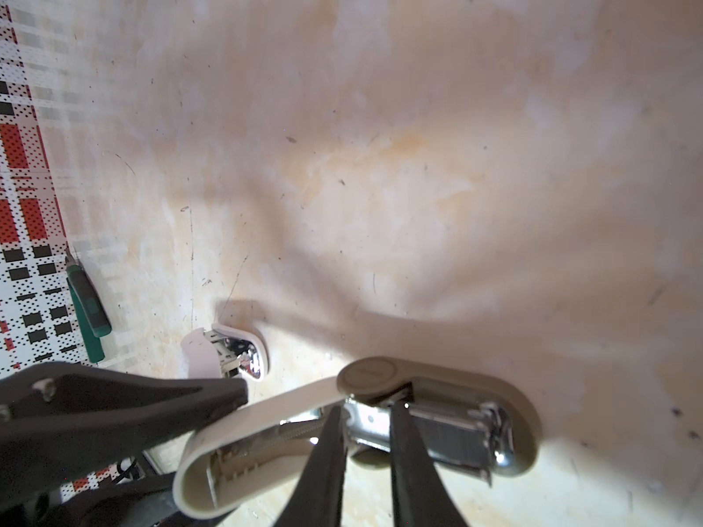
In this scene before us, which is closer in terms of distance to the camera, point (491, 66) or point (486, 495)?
point (491, 66)

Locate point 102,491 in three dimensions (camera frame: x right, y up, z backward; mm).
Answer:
(-99, -84, -123)

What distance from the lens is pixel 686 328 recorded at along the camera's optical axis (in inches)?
2.46

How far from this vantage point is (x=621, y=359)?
72 mm

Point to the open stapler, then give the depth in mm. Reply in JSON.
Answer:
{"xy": [476, 388], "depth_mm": 94}

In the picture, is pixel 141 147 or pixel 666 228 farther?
pixel 141 147

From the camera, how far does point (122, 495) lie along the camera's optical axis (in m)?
0.12

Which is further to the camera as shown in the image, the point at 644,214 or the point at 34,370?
the point at 34,370

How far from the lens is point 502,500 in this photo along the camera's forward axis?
0.10 meters

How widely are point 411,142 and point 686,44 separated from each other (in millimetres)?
61

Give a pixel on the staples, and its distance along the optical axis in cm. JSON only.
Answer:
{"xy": [448, 440], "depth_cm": 9.0}

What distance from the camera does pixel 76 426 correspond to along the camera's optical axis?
0.08 m

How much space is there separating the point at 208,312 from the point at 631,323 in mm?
232

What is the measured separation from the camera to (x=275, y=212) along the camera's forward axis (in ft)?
0.48

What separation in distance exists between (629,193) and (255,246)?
15.4 cm

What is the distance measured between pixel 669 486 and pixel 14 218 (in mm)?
837

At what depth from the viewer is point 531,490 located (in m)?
0.10

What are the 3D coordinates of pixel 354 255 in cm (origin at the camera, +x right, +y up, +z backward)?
(0.2, 0.3, -12.0)

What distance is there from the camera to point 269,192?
14.7 centimetres
